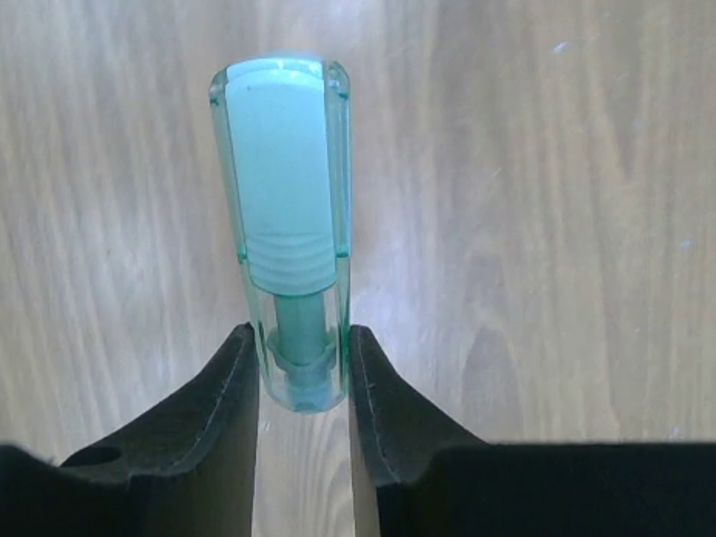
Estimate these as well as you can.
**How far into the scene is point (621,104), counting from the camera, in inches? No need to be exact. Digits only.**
10

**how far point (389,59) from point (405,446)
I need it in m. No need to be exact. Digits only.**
0.19

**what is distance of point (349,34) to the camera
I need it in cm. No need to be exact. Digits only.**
23

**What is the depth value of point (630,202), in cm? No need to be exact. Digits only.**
27

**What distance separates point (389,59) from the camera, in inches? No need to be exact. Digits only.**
9

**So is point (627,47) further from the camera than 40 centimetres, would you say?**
No.

